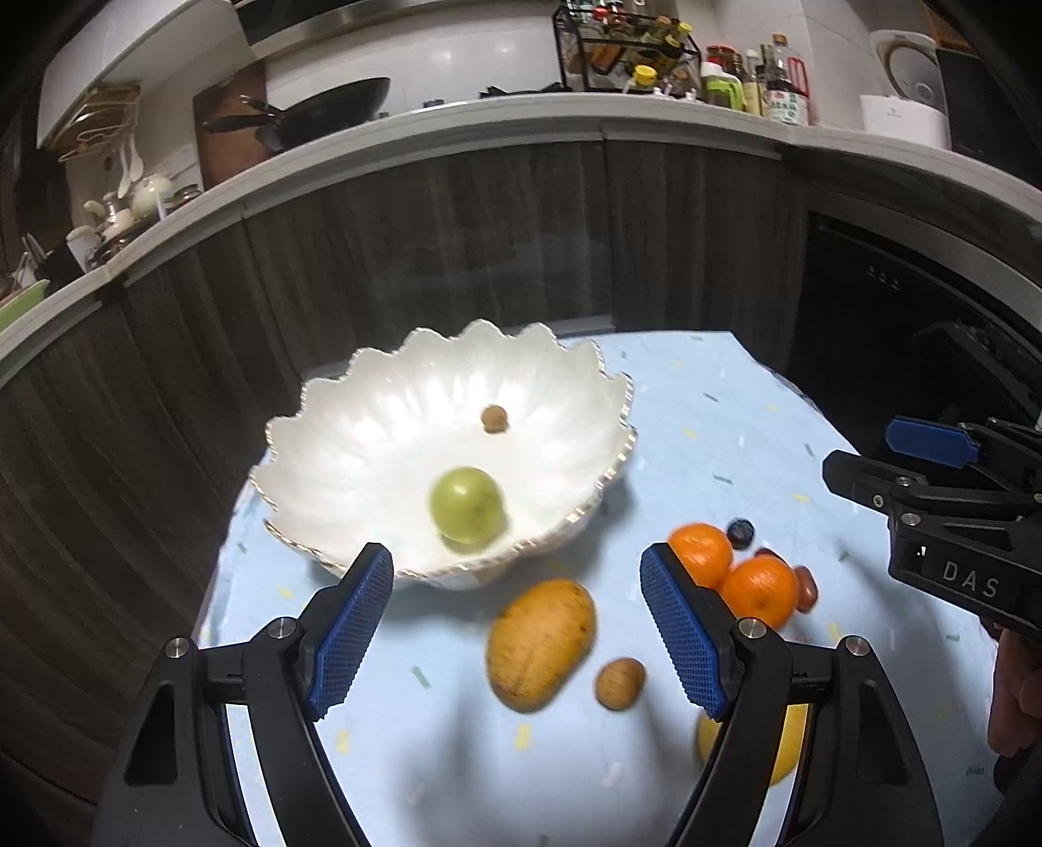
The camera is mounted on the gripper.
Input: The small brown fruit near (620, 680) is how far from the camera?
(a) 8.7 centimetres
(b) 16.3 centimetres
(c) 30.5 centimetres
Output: (b)
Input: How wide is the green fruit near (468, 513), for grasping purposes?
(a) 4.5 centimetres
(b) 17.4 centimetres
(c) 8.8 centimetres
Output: (a)
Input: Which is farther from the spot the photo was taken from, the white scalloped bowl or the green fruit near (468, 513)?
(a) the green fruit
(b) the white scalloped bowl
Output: (b)
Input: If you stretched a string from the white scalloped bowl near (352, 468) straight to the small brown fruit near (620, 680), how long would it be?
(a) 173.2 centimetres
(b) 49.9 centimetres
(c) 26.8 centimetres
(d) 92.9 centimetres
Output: (c)
